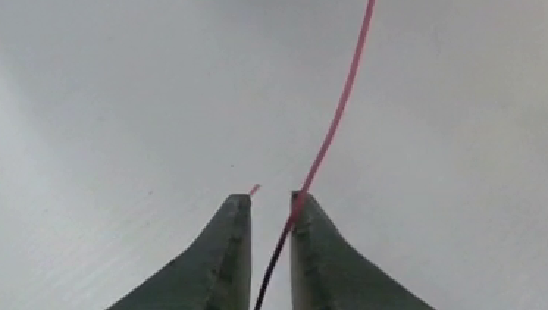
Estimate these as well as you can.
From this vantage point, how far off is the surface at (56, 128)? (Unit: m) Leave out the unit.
0.27
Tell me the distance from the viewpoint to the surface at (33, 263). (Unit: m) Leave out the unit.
0.26
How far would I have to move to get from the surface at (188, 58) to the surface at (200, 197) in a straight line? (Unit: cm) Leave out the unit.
6
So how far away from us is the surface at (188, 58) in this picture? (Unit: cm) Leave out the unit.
27
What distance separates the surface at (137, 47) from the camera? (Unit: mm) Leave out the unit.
276
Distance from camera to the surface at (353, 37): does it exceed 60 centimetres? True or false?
false
